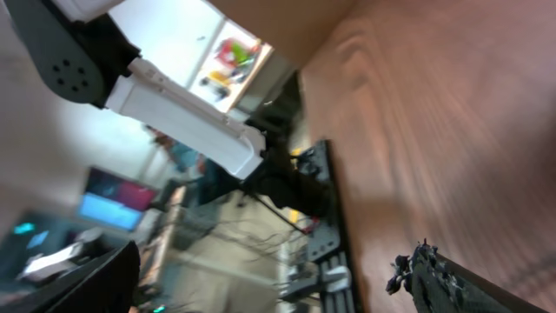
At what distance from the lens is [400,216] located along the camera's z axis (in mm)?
356

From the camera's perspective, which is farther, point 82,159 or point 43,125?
point 82,159

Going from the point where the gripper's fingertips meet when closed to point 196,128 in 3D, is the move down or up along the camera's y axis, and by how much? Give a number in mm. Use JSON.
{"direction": "up", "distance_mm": 69}

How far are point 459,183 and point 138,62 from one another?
39.2 cm

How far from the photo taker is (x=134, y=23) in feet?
7.43

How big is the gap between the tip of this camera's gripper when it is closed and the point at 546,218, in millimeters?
268

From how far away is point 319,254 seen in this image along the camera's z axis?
1.314ft

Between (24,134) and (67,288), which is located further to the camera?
(24,134)

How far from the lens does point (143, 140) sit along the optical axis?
2.90m

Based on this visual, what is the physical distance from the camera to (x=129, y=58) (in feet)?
1.06

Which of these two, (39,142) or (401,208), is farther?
(39,142)

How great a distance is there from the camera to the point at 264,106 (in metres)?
2.42

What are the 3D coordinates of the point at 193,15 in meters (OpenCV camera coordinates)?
(-0.690, -1.182, 2.361)

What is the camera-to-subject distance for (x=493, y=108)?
0.31 meters

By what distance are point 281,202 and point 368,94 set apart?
27.6cm

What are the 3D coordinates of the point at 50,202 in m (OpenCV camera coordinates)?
(-2.348, 0.487, 2.918)

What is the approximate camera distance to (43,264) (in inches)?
40.11

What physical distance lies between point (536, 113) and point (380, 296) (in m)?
0.25

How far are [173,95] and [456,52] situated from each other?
387 mm

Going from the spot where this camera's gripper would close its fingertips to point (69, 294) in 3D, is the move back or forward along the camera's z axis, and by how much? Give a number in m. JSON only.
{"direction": "back", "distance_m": 0.031}

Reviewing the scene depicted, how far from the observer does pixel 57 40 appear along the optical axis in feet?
0.87

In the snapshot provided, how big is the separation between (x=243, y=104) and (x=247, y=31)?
157.2 centimetres

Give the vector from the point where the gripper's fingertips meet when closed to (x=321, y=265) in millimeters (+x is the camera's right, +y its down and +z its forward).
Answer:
(66, 123, 309)

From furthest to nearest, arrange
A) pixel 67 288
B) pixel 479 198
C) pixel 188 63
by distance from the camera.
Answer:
pixel 188 63 > pixel 479 198 > pixel 67 288

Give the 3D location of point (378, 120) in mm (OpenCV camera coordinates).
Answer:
(174, -59, 474)

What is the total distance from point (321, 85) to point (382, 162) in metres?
0.36

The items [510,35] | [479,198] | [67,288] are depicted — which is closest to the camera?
[67,288]
